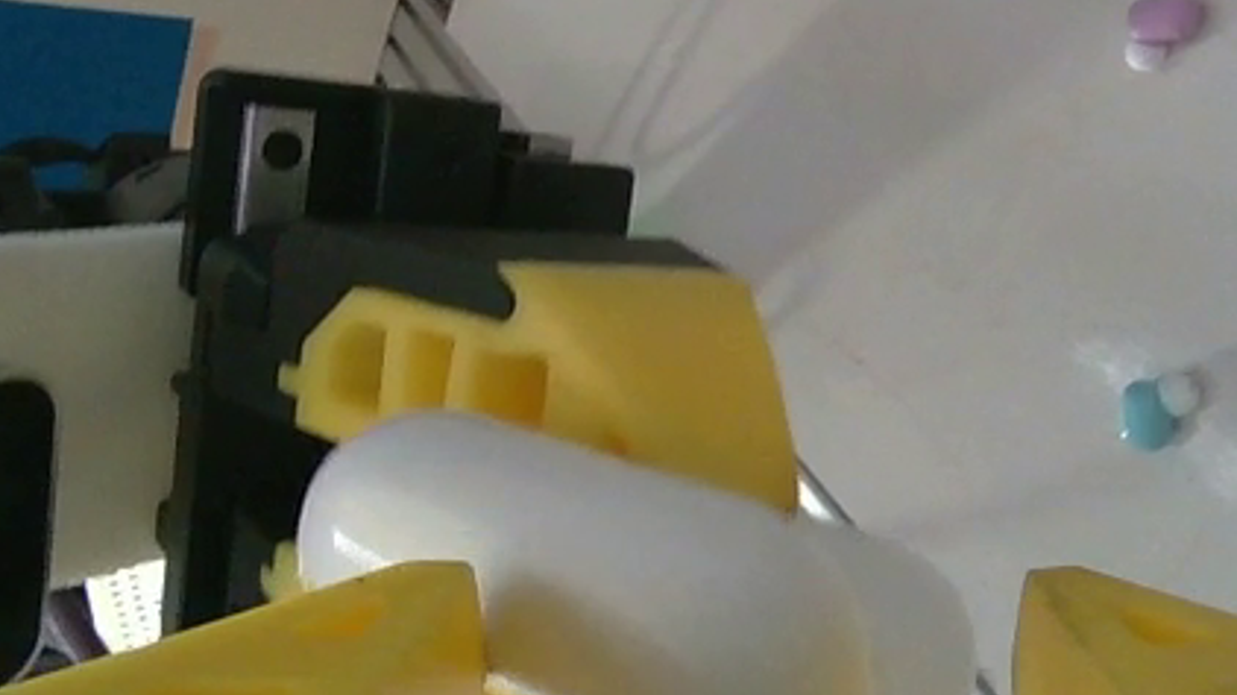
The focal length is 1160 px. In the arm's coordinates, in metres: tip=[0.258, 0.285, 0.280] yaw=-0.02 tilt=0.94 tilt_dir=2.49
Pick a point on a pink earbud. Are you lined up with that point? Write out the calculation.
Pink earbud: at (1165, 27)
Spot straight below the gripper: (749, 614)
Offset right in the picture ≈ -0.102 m (as if seen from straight overhead; perspective puts the point's pixel right of the landing spot)
Offset up in the picture ≈ 0.095 m
Picture right, in the arm's axes = (cos(yaw), sin(yaw)) = (cos(-0.02), sin(-0.02)) = (1.000, -0.020)
Picture up, in the arm's axes = (-sin(yaw), cos(yaw)) = (0.020, 1.000)
Move = offset right · picture right + offset up · picture up = -0.102 · (1.000, -0.020) + 0.095 · (0.020, 1.000) = (-0.100, 0.097) m
Goal = tip + move = (0.258, 0.285) + (-0.100, 0.097) = (0.158, 0.382) m
Length of the move = √((-0.100)² + 0.097²) = 0.139 m
Lined up (within 0.02 m)? 0.139 ≥ 0.02, so no
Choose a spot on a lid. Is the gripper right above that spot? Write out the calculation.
Lid: at (570, 599)
Spot straight below the gripper: (749, 614)
Offset right in the picture ≈ -0.012 m
Offset up in the picture ≈ 0.000 m
Picture right, in the arm's axes = (cos(yaw), sin(yaw)) = (cos(-0.02), sin(-0.02)) = (1.000, -0.020)
Picture up, in the arm's axes = (-sin(yaw), cos(yaw)) = (0.020, 1.000)
Move = offset right · picture right + offset up · picture up = -0.012 · (1.000, -0.020) + 0.000 · (0.020, 1.000) = (-0.012, 0.000) m
Goal = tip + move = (0.258, 0.285) + (-0.012, 0.000) = (0.246, 0.285) m
Length of the move = √((-0.012)² + 0.000²) = 0.012 m
Lined up (within 0.02 m)? 0.012 < 0.02, so yes
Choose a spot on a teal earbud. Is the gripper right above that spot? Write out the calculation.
Teal earbud: at (1147, 412)
Spot straight below the gripper: (749, 614)
Offset right in the picture ≈ -0.108 m (as if seen from straight overhead; perspective puts the point's pixel right of the landing spot)
Offset up in the picture ≈ -0.020 m (as if seen from straight overhead; perspective puts the point's pixel above the landing spot)
Picture right, in the arm's axes = (cos(yaw), sin(yaw)) = (cos(-0.02), sin(-0.02)) = (1.000, -0.020)
Picture up, in the arm's axes = (-sin(yaw), cos(yaw)) = (0.020, 1.000)
Move = offset right · picture right + offset up · picture up = -0.108 · (1.000, -0.020) + (-0.020) · (0.020, 1.000) = (-0.108, -0.018) m
Goal = tip + move = (0.258, 0.285) + (-0.108, -0.018) = (0.150, 0.267) m
Length of the move = √((-0.108)² + (-0.018)²) = 0.109 m
Lined up (within 0.02 m)? 0.109 ≥ 0.02, so no
